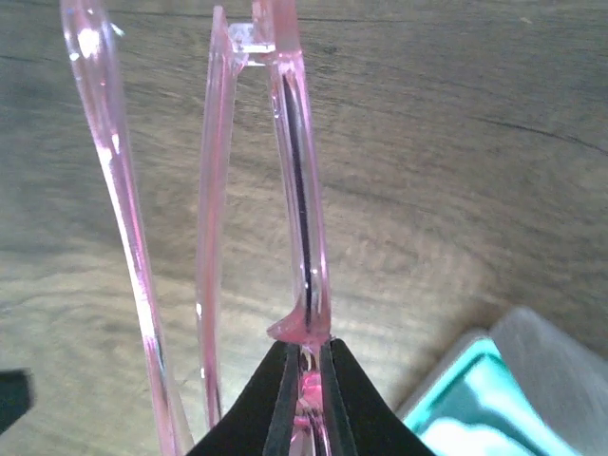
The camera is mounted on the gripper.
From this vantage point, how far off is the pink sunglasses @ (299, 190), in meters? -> 0.182
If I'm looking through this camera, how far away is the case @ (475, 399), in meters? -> 0.155
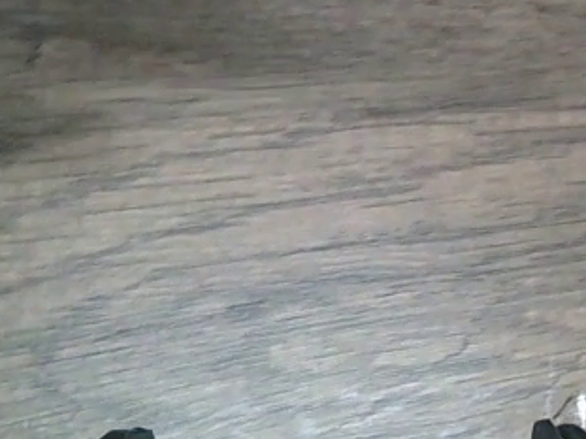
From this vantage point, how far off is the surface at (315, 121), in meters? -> 0.148
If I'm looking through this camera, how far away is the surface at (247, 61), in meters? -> 0.141
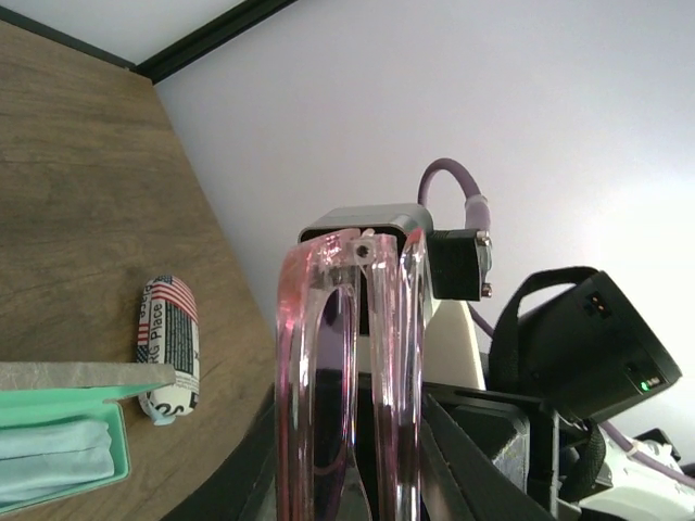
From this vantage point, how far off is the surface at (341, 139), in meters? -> 0.730
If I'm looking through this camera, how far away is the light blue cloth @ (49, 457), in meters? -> 0.314
